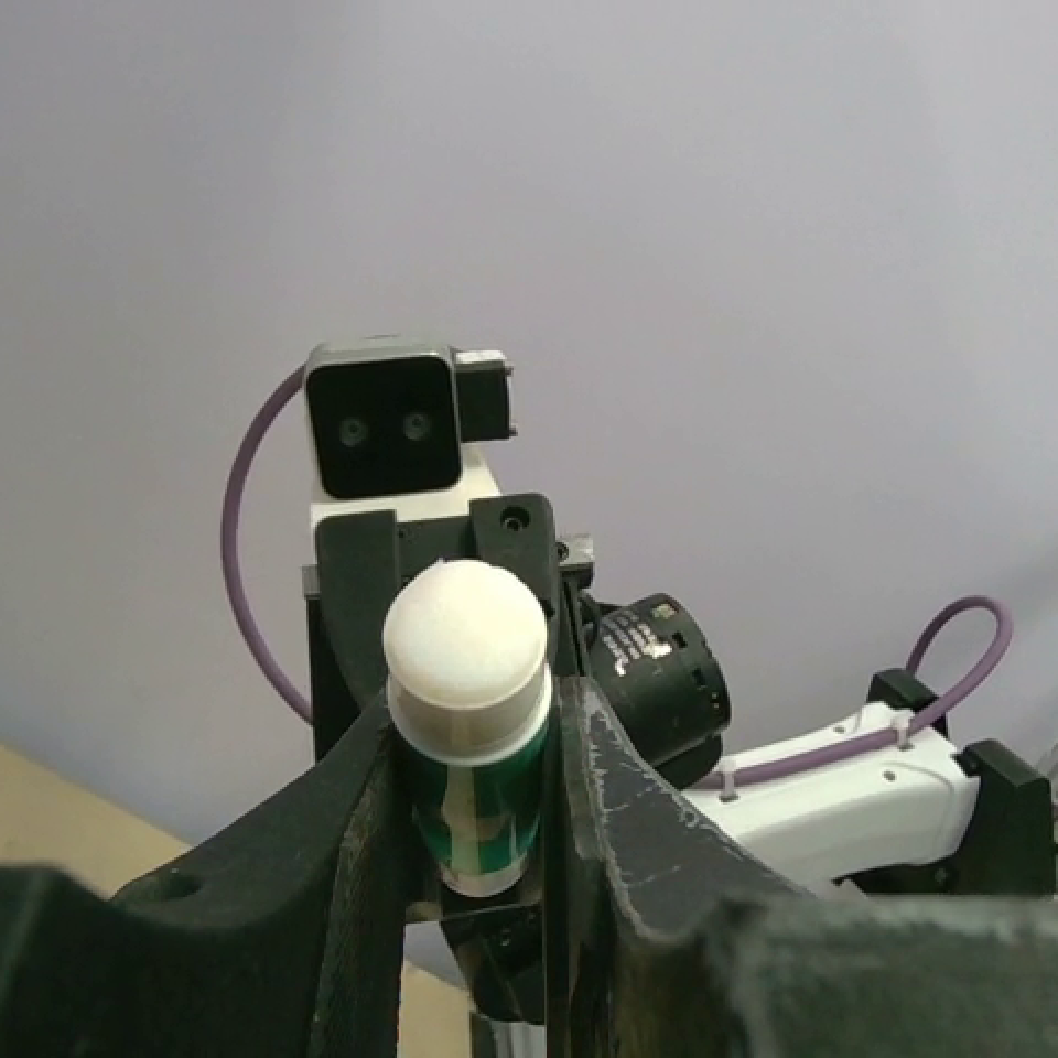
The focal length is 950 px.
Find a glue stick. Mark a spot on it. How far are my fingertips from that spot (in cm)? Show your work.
Where the fingertips would meet: pixel (496, 693), depth ≈ 14.8 cm
Glue stick: pixel (466, 622), depth ≈ 10.2 cm
Forward = object depth - fingertip depth = 10.2 - 14.8 = -4.6 cm
Right of the fingertips ≈ -0.1 cm
Down from the fingertips ≈ -1.5 cm
Straight-line distance = √(forward² + right² + down²) = √((-4.6)² + (-0.1)² + (-1.5)²) = 4.8 cm
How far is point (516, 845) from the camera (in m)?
0.128
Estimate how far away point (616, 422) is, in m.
0.740
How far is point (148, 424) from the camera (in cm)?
70.8
